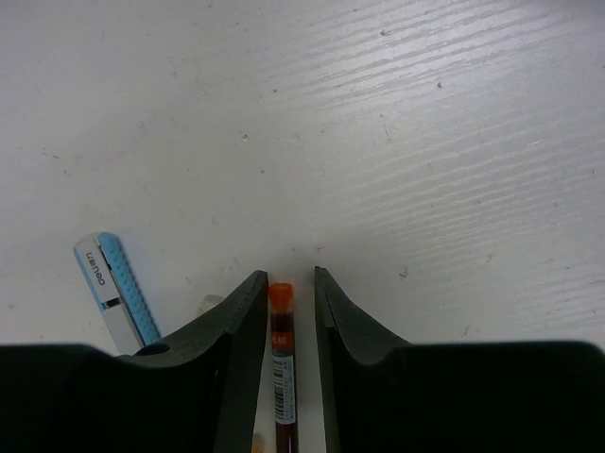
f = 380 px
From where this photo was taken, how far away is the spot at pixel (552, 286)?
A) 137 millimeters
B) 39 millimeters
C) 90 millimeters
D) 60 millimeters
A
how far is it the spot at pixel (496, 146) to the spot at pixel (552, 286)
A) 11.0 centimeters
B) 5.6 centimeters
B
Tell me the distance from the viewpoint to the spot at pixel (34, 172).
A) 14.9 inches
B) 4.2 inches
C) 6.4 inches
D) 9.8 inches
C
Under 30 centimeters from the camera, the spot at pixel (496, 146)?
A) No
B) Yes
B
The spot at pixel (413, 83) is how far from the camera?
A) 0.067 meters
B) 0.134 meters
B
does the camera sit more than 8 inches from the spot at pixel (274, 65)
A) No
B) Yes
A
